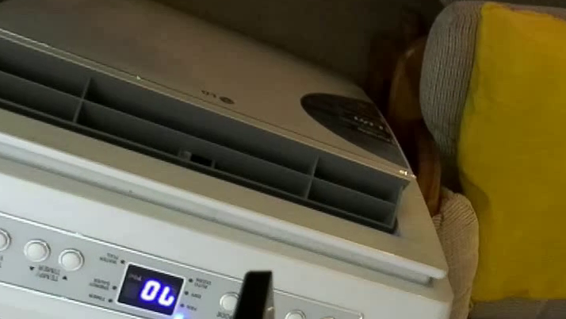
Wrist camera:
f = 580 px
I'd like the distance from the camera to the display at pixel (x=151, y=287). Use inches. A rough figure will do. Number only.
Answer: 17
